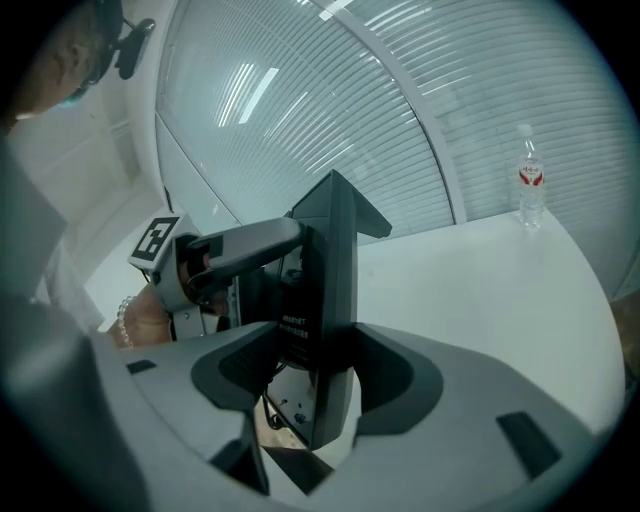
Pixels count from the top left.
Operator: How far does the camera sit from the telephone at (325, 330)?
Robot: 96 mm
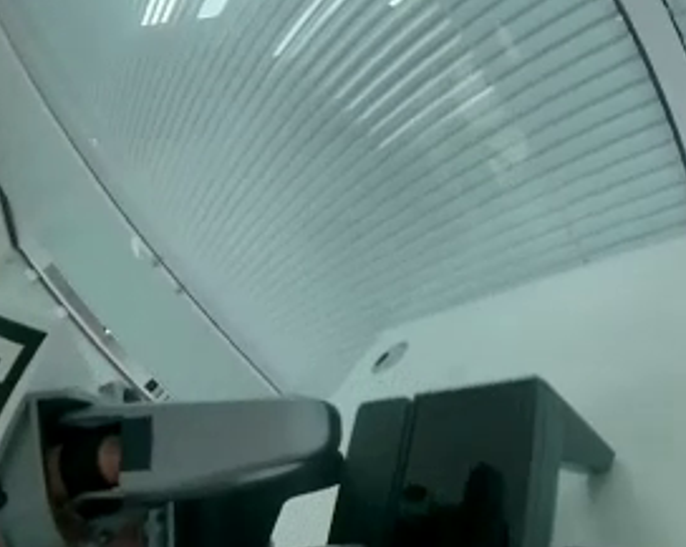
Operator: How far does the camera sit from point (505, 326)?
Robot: 398 mm
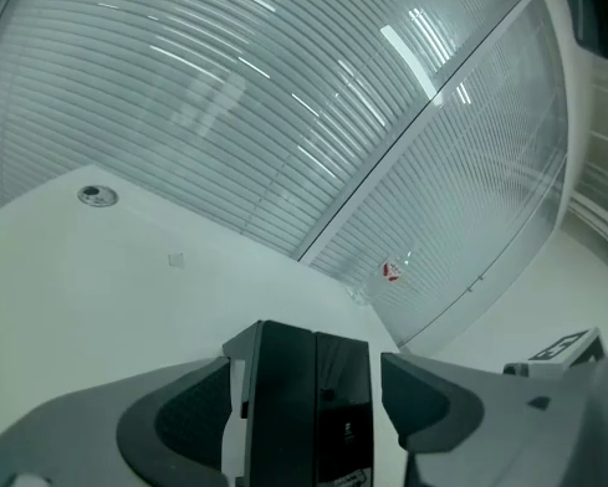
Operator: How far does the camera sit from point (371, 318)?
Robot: 501 mm
